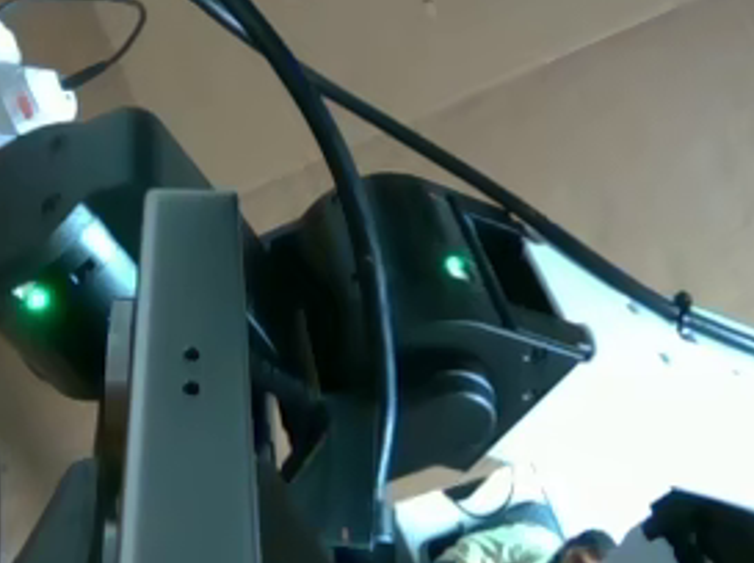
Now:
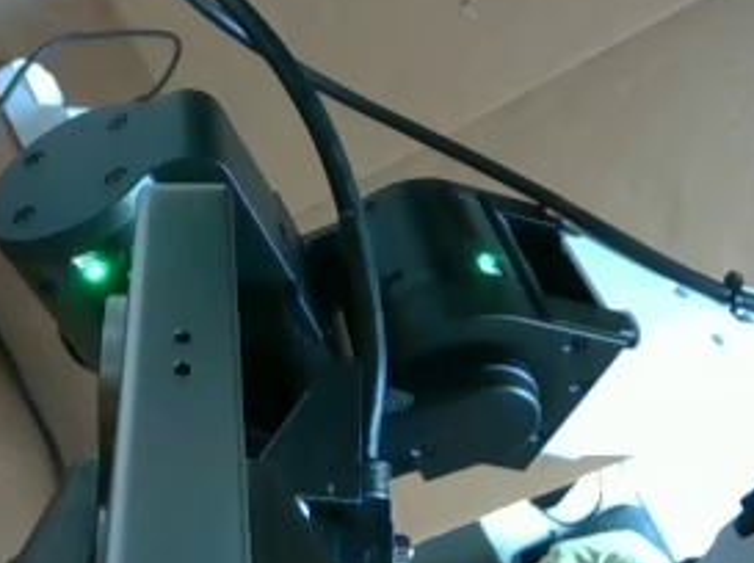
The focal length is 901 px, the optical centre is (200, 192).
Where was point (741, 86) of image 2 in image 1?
[682, 107]
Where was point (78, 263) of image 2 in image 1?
moved
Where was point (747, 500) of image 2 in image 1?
[656, 505]
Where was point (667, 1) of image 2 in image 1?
[620, 17]
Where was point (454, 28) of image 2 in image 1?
[414, 24]
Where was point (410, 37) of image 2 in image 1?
[370, 28]
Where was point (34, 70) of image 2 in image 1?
out of view
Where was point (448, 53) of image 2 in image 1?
[406, 48]
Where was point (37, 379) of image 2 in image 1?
out of view
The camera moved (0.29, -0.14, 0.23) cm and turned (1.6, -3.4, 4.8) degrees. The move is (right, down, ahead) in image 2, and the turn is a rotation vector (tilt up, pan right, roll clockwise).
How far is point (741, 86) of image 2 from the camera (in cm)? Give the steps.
Match in image 1: (682, 107)
Lens distortion: small
Corrected for the turn = (682, 107) rotated by (-1.6, 3.4, -4.8) degrees = (743, 86)
Parallax in x = 743 - 741 = 2 px, too small to triangulate
Depth by eye ~ 90.9 cm
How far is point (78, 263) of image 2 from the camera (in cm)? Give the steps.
Match in image 1: it moved, so can't triangulate
Depth by eye ~ 22.4 cm
